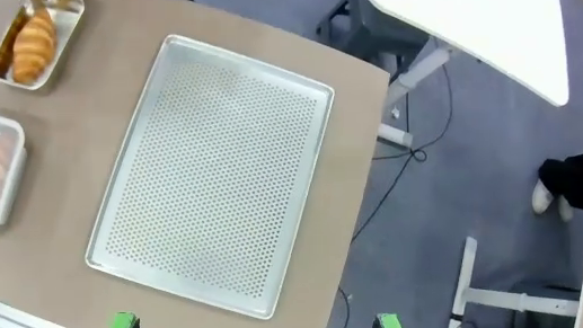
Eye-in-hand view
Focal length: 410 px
The perforated metal tray at (x=199, y=216) measures 30.8cm across.
From where the picture was taken, the metal container at (x=65, y=7) is about 61.7cm away.
The distance between the lens and the perforated metal tray at (x=199, y=216) is 63.5cm.
Between the croissant at (x=35, y=42) and the perforated metal tray at (x=199, y=216), the distance is 41.2cm.
From the lens, the croissant at (x=35, y=42) is about 58.0cm away.
